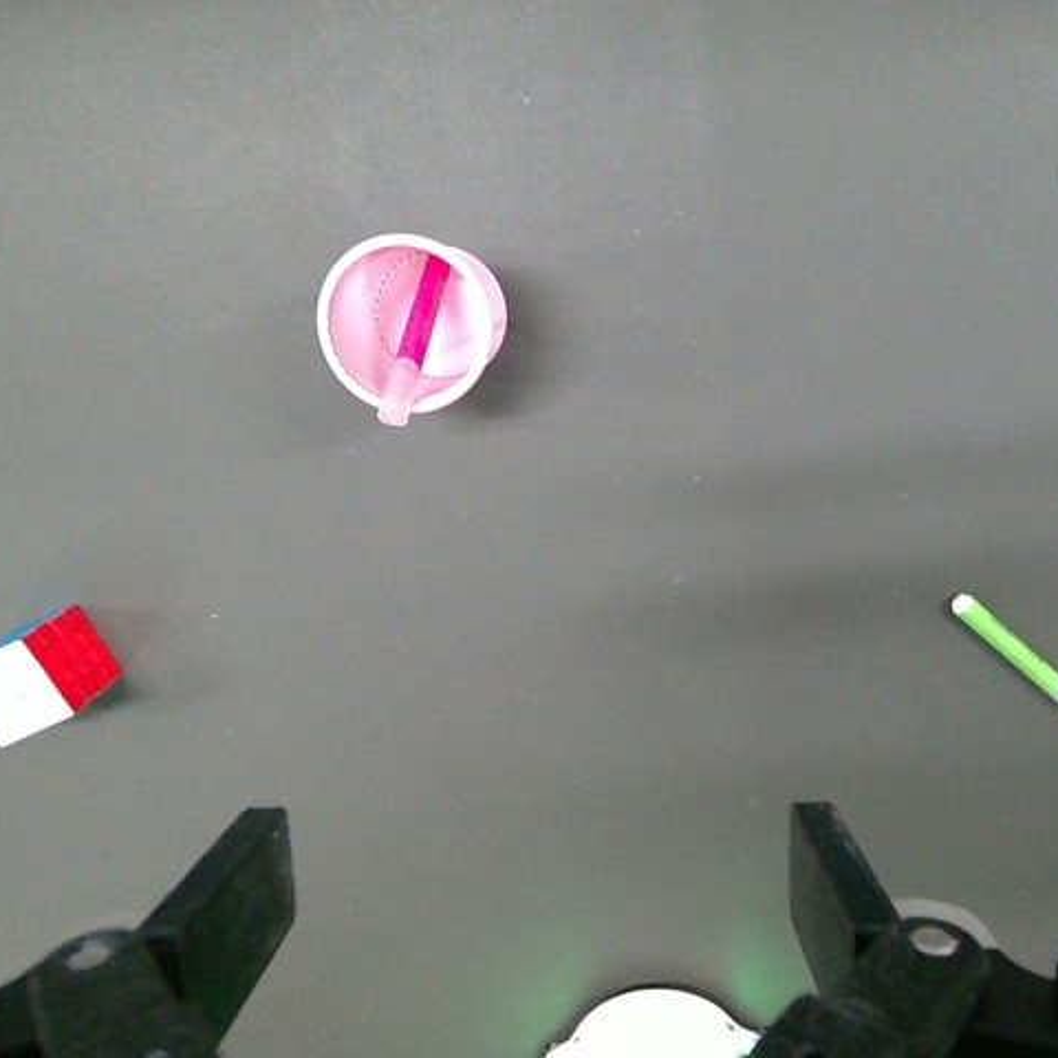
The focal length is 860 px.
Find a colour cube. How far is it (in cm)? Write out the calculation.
Location: (34, 671)
Opposite edges: (9, 638), (65, 717)
Span in pixels = sqrt((65 - 9)^2 + (717 - 638)^2) = 97 px
Actual span: about 6.1 cm
Distance from the camera = focal length * actual span / span in pixels = 860 * 6.1 / 97 = 54.1 cm
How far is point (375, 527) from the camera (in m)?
0.572
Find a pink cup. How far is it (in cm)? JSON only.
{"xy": [360, 331], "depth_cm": 49.5}
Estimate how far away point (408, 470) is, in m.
0.560
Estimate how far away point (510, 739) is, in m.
0.621
